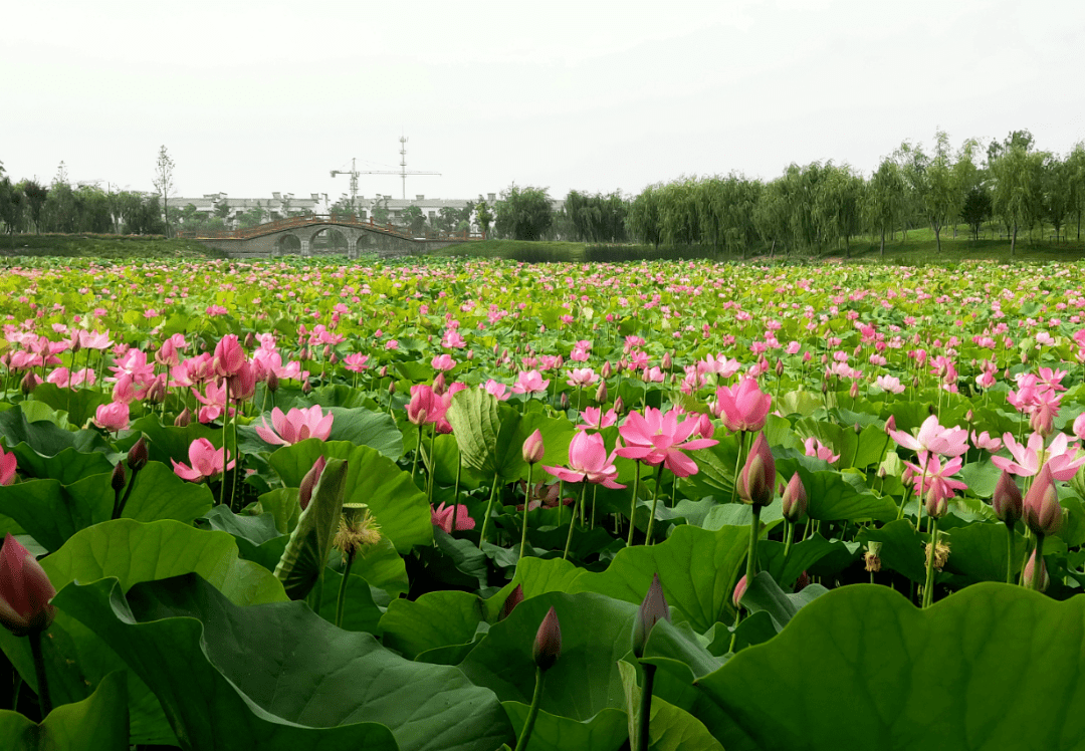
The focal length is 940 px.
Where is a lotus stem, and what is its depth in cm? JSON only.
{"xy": [40, 673], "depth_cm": 131.8}
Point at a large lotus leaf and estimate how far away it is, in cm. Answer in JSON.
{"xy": [679, 572], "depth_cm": 202.2}
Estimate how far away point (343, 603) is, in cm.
191.6
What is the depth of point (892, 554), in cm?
273.8
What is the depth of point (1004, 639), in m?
1.20
